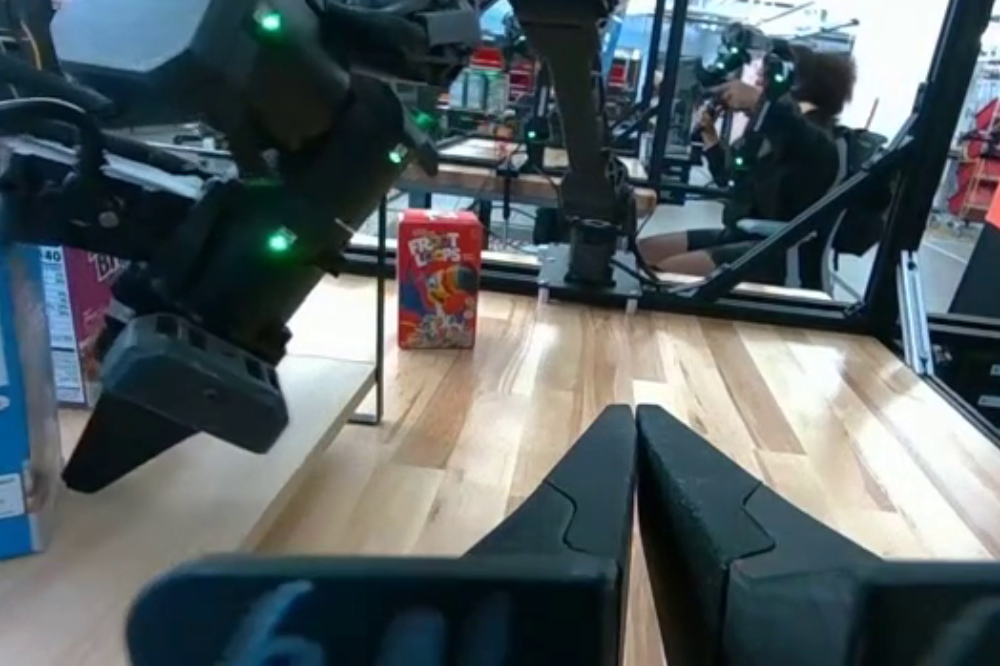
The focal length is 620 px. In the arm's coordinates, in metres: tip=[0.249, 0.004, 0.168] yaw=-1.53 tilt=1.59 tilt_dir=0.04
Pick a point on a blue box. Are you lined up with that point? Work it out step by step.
Blue box: pixel (14, 405)
Going straight down, the gripper lands: below the image
Offset right in the image ≈ -0.215 m
Offset up in the image ≈ 0.107 m
Image right, in the arm's axes = (cos(yaw), sin(yaw)) = (cos(-1.53), sin(-1.53)) = (0.041, -0.999)
Image up, in the arm's axes = (-sin(yaw), cos(yaw)) = (0.999, 0.041)
Move = offset right · image right + offset up · image up = -0.215 · (0.041, -0.999) + 0.107 · (0.999, 0.041) = (0.098, 0.219) m
Goal = tip + move = (0.249, 0.004) + (0.098, 0.219) = (0.347, 0.223) m
Length of the move = √(0.098² + 0.219²) = 0.240 m
Lined up (within 0.02 m)? 0.240 ≥ 0.02, so no
